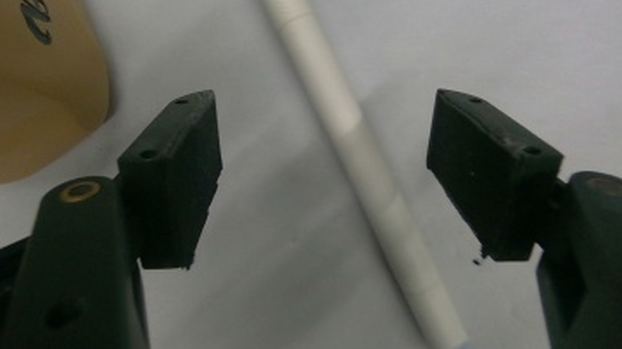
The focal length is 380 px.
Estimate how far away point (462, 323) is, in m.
0.130
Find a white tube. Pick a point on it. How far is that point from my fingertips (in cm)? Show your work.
Where the fingertips would meet: pixel (322, 125), depth ~ 10.8 cm
White tube: pixel (391, 218), depth ~ 12.8 cm
Forward = object depth - fingertip depth = 12.8 - 10.8 = 2.0 cm
Right of the fingertips ~ 2.4 cm
Down from the fingertips ~ 3.1 cm
Distance = sqrt(forward**2 + right**2 + down**2) = sqrt(2.0**2 + 2.4**2 + 3.1**2) = 4.4 cm
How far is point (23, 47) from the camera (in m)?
0.089
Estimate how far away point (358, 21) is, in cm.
12.7
